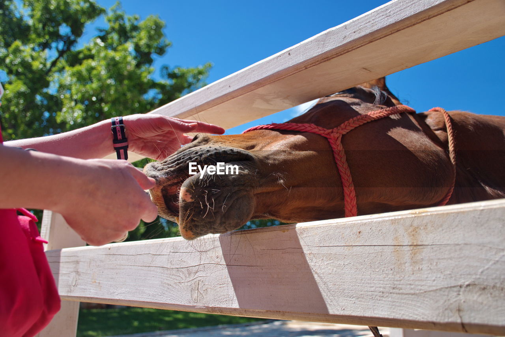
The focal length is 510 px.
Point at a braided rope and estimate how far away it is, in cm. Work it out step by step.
Location: (340, 151)
Edges: (242, 132), (452, 151)
Apparent size = sqrt((452 - 242)**2 + (151 - 132)**2) = 211 px
True size ~ 38.0 cm
Depth = focal length * true size / apparent size = 510 * 38.0 / 211 = 91.8 cm
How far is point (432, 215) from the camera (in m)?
0.578
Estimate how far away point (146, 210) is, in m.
0.595
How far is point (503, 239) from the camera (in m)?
0.529
